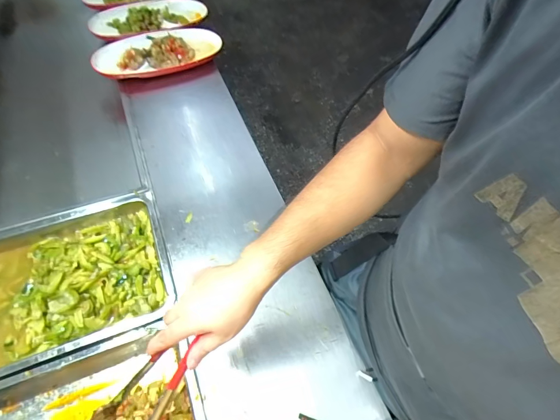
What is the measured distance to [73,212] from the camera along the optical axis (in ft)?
2.113

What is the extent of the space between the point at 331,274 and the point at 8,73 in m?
1.165

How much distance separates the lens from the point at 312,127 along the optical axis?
1826 millimetres

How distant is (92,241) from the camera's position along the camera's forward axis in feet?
2.076

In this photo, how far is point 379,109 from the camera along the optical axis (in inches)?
79.57

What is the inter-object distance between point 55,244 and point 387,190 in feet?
1.915

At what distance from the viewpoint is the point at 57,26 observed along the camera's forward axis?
102.4 cm

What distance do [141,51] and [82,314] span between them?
2.105 feet

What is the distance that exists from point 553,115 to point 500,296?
0.446 ft

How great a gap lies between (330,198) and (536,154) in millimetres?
213

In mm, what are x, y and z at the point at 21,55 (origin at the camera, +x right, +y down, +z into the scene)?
(-782, -467, 1026)

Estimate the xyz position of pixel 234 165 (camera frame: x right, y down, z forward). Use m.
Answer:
(-0.099, -0.097, 0.744)

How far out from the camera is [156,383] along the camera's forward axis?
0.535 meters

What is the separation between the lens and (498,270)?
255 millimetres

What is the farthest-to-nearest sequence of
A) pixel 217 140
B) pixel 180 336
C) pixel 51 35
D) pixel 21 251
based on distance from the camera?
pixel 51 35, pixel 217 140, pixel 21 251, pixel 180 336

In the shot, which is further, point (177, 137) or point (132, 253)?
point (177, 137)

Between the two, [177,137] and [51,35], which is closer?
[177,137]

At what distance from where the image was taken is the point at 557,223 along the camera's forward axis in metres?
0.209

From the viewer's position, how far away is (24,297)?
22.65 inches

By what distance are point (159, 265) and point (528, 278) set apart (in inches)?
21.58

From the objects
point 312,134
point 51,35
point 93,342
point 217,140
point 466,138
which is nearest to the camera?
point 466,138

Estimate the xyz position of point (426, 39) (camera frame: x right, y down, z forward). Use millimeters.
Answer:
(124, -144, 287)

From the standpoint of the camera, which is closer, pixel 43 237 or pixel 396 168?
pixel 396 168
